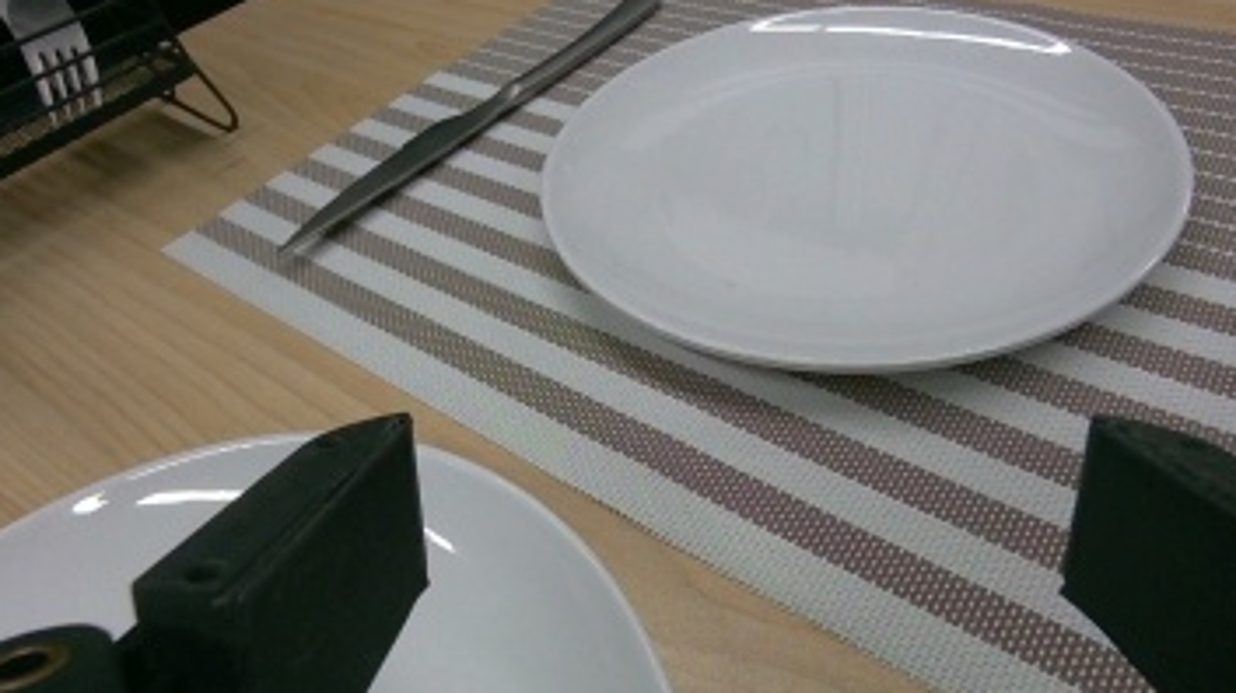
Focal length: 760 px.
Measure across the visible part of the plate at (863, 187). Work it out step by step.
Physical size ~ 19.4 cm
Edges: (544, 189), (1192, 189)
Apparent size = 1192 - 544 = 648 px
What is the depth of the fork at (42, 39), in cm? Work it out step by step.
Physical size ~ 2.4 cm
Edges: (22, 50), (78, 22)
Apparent size = sqrt((78 - 22)**2 + (50 - 22)**2) = 63 px
Depth = focal length * physical size / apparent size = 760 * 2.4 / 63 = 29.0 cm
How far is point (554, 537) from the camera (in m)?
0.158
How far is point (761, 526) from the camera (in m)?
0.181
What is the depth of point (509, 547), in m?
0.164
